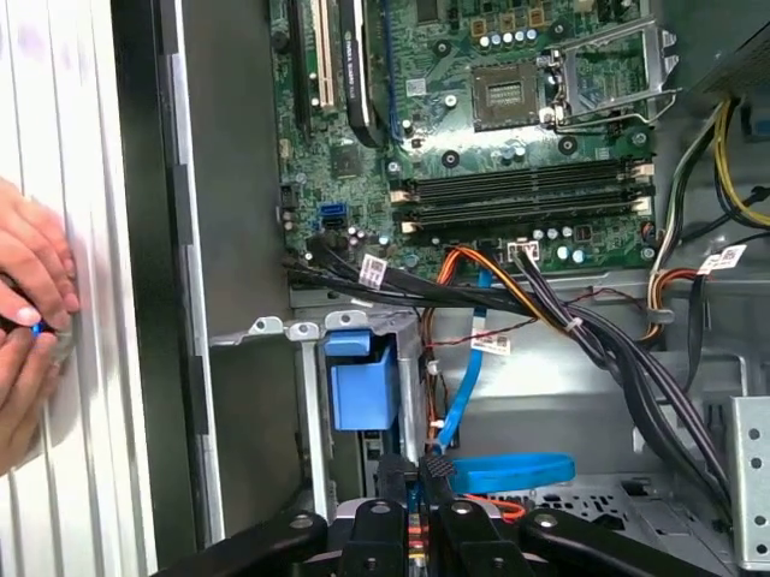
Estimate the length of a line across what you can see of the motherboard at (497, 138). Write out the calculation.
True size ≈ 24.7 cm
Opposite edges: (279, 138), (653, 138)
Size in pixels = 653 − 279 = 374 px
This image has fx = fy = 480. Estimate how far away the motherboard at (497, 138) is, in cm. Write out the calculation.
Depth = focal length × true size ÷ size in pixels = 480 × 24.7 ÷ 374 = 31.7 cm
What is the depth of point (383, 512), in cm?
11.2
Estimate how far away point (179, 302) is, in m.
0.187
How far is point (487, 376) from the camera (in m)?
0.336
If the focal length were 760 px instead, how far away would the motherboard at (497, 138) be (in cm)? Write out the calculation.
Depth = focal length × true size ÷ size in pixels = 760 × 24.7 ÷ 374 = 50.2 cm
